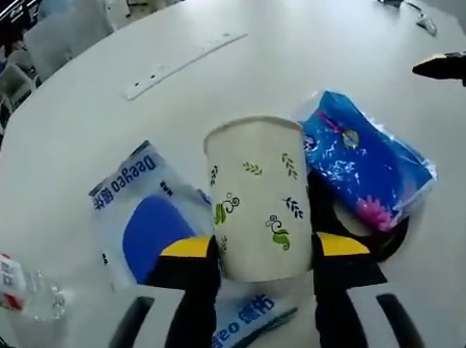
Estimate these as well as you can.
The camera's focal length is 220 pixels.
**How much jaw opening does the paper cup at pixel (255, 195) require (centimetres)?**
4.9 centimetres

**What is the distance between the camera and the paper cup at pixel (255, 195) (centimetres)?**
10.0 centimetres

